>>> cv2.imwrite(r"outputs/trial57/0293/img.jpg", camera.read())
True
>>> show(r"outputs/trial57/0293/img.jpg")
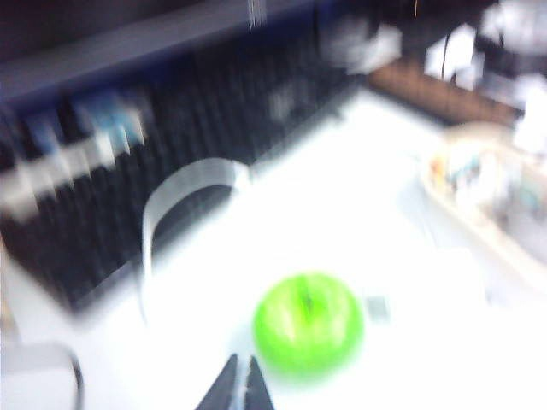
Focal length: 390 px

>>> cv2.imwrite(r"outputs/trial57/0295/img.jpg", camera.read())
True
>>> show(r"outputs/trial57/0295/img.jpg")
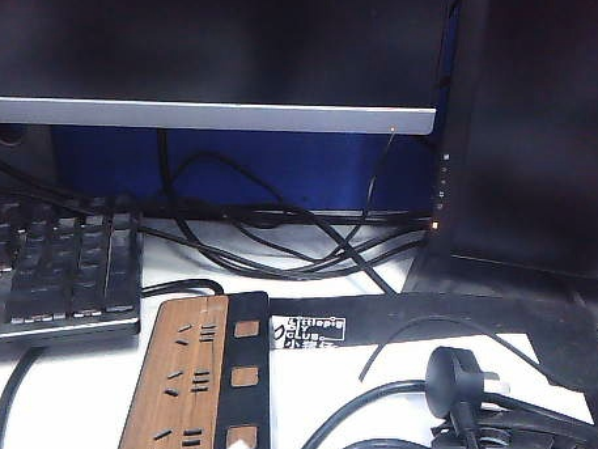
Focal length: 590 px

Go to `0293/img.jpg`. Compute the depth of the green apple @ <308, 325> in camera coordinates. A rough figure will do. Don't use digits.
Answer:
two hundred forty millimetres
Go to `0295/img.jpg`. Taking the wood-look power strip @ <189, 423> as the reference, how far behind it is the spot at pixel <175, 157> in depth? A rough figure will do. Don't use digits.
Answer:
two hundred sixty-one millimetres
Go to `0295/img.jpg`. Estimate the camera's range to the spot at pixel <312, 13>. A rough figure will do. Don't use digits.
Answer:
three hundred fifty-seven millimetres
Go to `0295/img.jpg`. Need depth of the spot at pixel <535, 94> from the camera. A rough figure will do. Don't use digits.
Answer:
three hundred sixty-nine millimetres
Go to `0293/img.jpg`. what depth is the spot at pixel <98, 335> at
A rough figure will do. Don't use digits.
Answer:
three hundred thirteen millimetres
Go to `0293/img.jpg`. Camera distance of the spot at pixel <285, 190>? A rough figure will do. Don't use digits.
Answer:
four hundred twenty-one millimetres
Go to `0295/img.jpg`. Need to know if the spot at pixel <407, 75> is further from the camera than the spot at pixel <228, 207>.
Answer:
no
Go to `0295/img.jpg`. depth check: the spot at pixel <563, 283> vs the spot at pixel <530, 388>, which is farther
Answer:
the spot at pixel <563, 283>
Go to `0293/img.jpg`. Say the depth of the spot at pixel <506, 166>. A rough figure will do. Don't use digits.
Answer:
three hundred fifty-six millimetres
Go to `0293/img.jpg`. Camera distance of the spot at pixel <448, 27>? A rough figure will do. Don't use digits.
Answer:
six hundred fifty-nine millimetres
